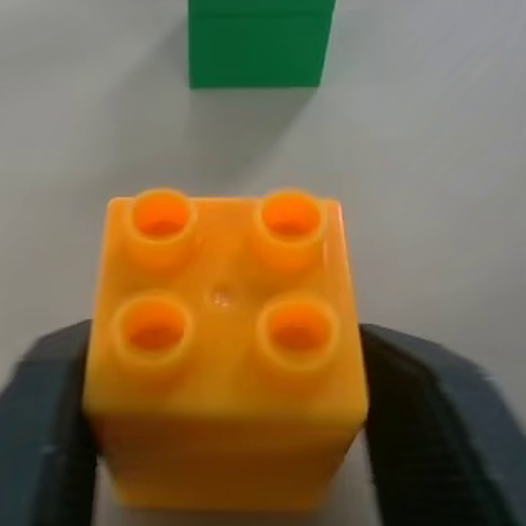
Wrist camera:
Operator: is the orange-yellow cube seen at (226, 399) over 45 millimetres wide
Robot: nope
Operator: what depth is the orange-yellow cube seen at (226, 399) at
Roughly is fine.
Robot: 8 centimetres
